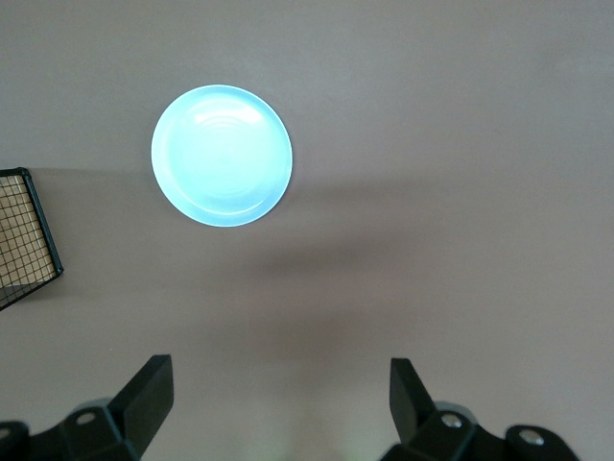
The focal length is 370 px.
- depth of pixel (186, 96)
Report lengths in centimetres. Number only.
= 48
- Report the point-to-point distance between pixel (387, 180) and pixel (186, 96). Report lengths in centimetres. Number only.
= 29
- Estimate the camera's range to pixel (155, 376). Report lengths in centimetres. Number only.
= 13
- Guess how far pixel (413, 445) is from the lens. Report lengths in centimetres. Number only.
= 9
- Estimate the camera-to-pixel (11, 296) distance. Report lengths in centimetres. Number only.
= 46
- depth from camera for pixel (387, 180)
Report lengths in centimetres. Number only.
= 52
